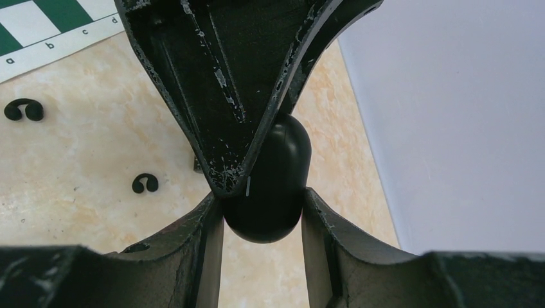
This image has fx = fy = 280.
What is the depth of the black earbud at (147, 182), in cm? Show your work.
Physical size ≈ 2.6 cm
Endpoints: (132, 184), (157, 181)
Size in the image = √((157 − 132)² + (184 − 181)²) = 25 px
Distance = focal length × physical size ÷ size in the image = 280 × 2.6 ÷ 25 = 29.1 cm
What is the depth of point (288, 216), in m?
0.131
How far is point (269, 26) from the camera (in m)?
0.095
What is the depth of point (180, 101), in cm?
10.6
